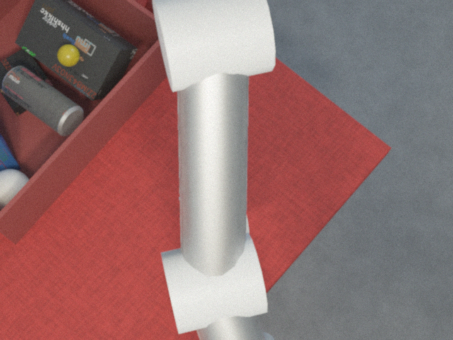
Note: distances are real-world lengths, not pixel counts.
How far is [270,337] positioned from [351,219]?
123.0 cm

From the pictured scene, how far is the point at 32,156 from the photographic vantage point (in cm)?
121.3

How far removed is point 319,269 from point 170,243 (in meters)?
0.75

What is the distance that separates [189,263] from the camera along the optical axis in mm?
639

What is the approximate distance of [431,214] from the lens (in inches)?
74.67

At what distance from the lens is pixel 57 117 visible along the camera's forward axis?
113.1 cm

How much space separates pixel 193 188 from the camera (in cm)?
60.6

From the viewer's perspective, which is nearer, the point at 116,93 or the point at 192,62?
the point at 192,62

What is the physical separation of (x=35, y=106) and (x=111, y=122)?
11.9 centimetres

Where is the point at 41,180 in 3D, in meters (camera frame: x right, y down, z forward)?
(-0.271, 0.015, 1.094)

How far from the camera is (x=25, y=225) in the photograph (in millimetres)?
1149

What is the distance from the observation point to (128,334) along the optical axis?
1125 mm

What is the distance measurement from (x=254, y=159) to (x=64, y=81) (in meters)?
0.35

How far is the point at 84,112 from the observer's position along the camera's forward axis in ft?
4.07

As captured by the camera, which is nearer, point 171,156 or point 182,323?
point 182,323

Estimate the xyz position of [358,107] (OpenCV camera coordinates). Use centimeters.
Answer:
(35.2, -16.7, 199.2)

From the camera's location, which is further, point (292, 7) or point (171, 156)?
point (292, 7)
